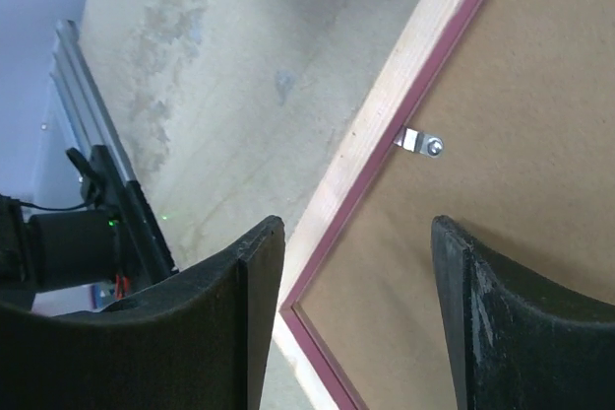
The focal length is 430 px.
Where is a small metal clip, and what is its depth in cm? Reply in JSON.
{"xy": [414, 141], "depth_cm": 16.2}
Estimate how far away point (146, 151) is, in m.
0.35
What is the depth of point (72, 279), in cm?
33.4
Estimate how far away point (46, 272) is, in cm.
31.8
